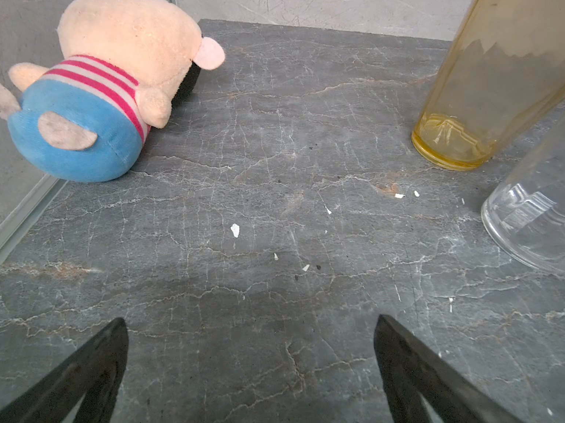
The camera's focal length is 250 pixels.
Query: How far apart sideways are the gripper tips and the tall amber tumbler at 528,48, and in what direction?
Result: right: 16.9cm
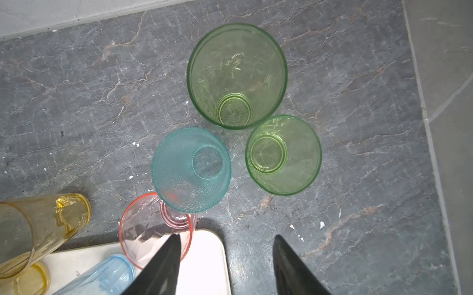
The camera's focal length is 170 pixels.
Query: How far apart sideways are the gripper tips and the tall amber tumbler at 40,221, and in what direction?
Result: left: 22.2cm
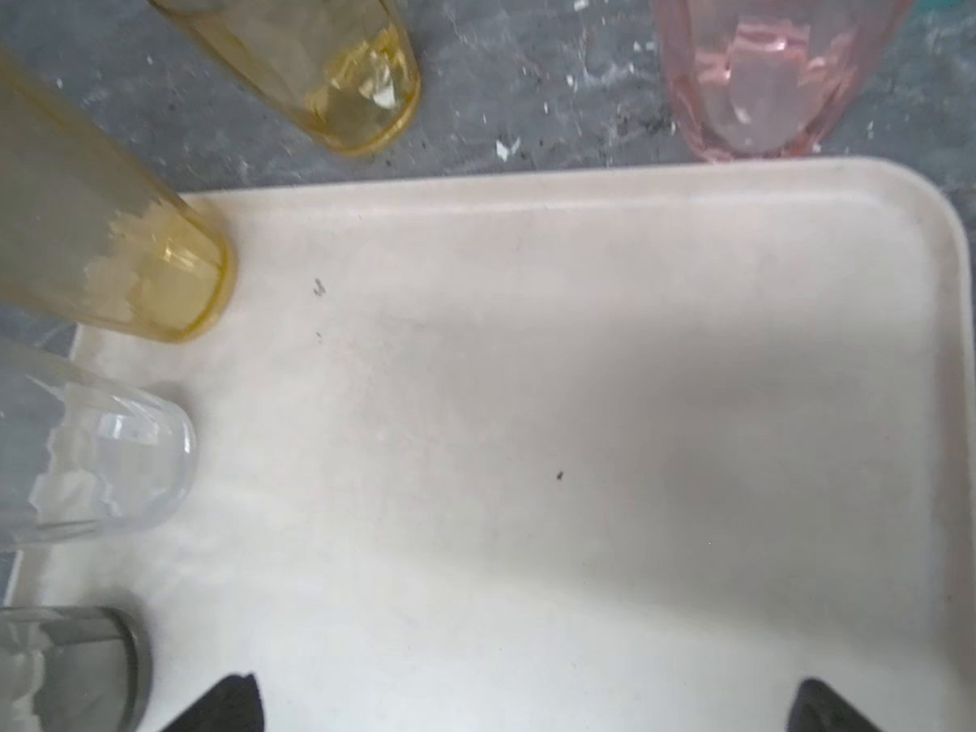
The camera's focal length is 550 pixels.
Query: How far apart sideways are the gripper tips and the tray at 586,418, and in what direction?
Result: right: 2.6cm
